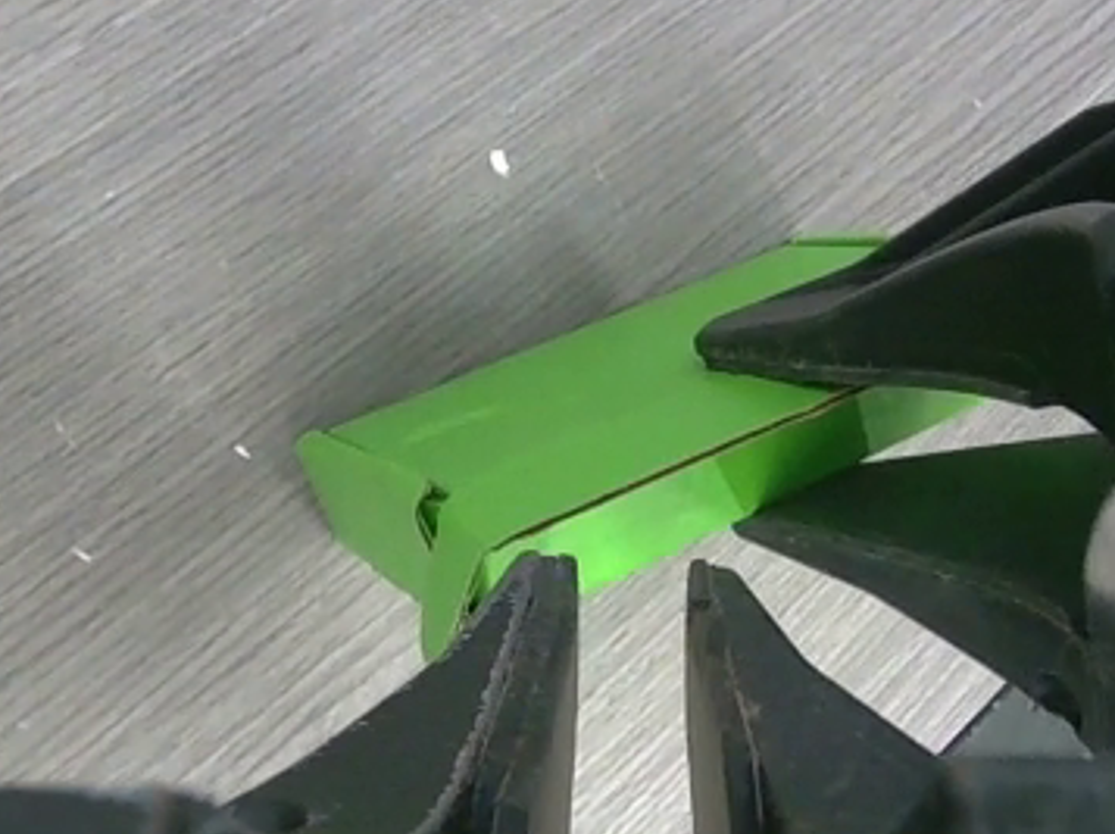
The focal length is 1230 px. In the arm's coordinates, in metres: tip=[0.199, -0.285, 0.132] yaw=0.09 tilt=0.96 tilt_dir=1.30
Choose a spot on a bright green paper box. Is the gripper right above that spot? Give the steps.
Bright green paper box: at (601, 448)
Going straight down, the gripper lands at: (378, 523)
Error right in the picture ≈ 0.012 m
Error up in the picture ≈ 0.016 m
Picture right, in the arm's axes = (cos(yaw), sin(yaw)) = (cos(0.09), sin(0.09)) = (0.996, 0.090)
Picture up, in the arm's axes = (-sin(yaw), cos(yaw)) = (-0.090, 0.996)
Move = error right × picture right + error up × picture up = 0.012 × (0.996, 0.090) + 0.016 × (-0.090, 0.996) = (0.011, 0.017) m
New position = tip + move = (0.199, -0.285) + (0.011, 0.017) = (0.210, -0.268) m
Distance to move = √(0.011² + 0.017²) = 0.02025 m
Lined up (within 0.02 m)? 0.02025 ≥ 0.02, so no
